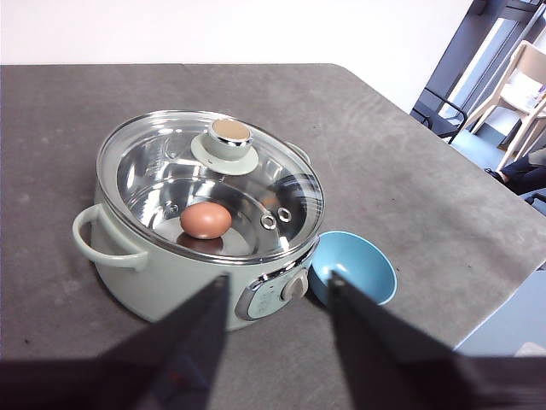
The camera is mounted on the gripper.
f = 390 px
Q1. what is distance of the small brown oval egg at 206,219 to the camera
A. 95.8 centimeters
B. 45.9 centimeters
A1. B.

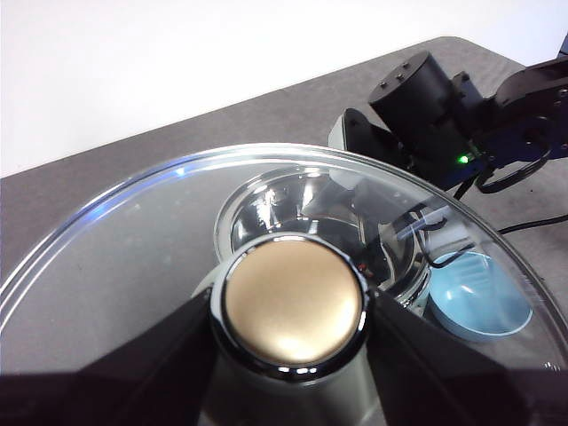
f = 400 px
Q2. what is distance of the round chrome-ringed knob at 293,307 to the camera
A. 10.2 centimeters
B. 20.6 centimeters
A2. A.

